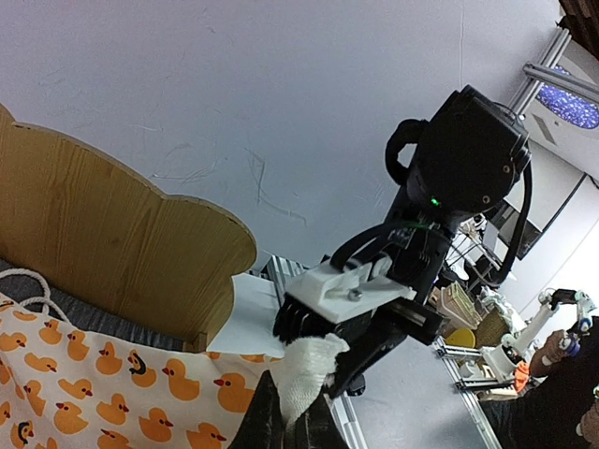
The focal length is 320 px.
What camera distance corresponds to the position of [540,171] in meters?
3.982

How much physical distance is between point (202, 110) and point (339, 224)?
376mm

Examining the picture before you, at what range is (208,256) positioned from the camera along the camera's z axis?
0.295m

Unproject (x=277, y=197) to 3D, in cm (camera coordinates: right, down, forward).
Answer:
(-2.8, -4.2, 62.7)

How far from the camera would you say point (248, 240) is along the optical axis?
291 millimetres

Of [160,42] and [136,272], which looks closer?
[136,272]

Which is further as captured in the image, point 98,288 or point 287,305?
point 98,288

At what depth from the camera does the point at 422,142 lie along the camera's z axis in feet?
0.504

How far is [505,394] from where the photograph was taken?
795mm

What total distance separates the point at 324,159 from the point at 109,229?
425 millimetres

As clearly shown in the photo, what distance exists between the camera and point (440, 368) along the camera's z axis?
73.4cm

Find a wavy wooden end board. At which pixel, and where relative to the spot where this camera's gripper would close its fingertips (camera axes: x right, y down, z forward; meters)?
[113, 253], offset (-0.173, -0.019, 0.186)

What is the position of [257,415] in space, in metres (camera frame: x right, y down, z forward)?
(-0.008, 0.047, 0.066)

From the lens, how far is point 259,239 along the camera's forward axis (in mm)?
676

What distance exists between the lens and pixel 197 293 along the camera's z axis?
31.7cm

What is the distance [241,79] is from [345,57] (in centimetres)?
18.0

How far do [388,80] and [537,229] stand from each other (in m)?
4.850

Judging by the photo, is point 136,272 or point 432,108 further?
point 432,108
